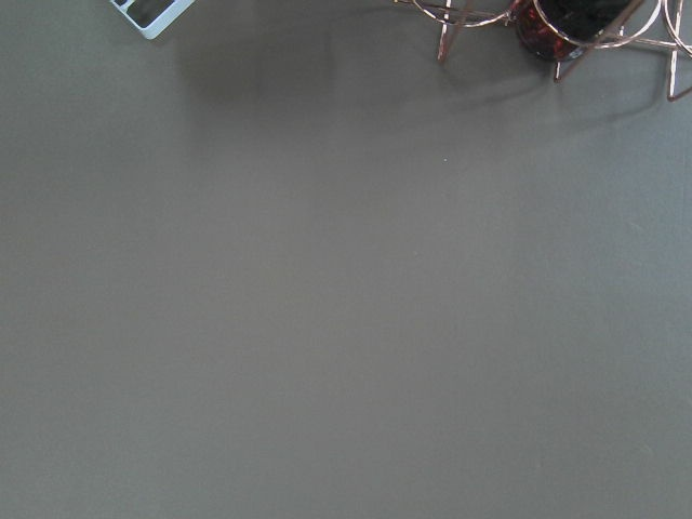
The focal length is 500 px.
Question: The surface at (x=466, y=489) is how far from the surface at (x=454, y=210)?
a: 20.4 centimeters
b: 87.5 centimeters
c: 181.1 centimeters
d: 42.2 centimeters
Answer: a: 20.4 centimeters

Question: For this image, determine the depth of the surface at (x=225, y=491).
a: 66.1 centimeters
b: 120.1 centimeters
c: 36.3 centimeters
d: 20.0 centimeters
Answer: c: 36.3 centimeters

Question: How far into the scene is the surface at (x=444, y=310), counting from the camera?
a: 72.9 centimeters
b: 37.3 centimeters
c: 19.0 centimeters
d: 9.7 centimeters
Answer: b: 37.3 centimeters

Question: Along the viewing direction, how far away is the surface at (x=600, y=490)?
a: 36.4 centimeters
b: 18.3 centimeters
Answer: a: 36.4 centimeters

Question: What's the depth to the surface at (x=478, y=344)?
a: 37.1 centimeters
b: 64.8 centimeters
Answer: a: 37.1 centimeters

